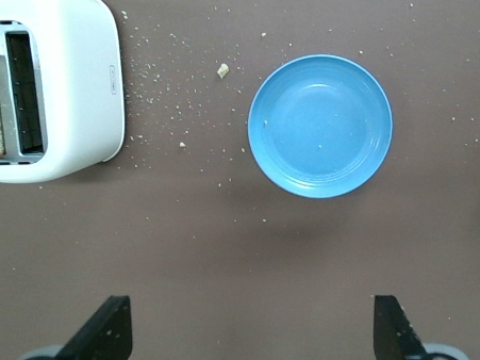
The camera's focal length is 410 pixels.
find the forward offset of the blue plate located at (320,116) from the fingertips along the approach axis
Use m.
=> Around 0.425 m forward.
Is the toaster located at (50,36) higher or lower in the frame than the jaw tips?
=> In the frame, the toaster located at (50,36) appears higher than the jaw tips.
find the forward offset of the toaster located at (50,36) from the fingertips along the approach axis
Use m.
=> Around 0.272 m forward.
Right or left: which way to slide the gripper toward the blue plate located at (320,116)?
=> I'd say right.
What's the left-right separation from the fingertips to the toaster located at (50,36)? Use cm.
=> Approximately 22.7 cm to the left.
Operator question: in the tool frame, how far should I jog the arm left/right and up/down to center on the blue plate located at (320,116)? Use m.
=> Go 0.067 m to the right and 0.070 m up.
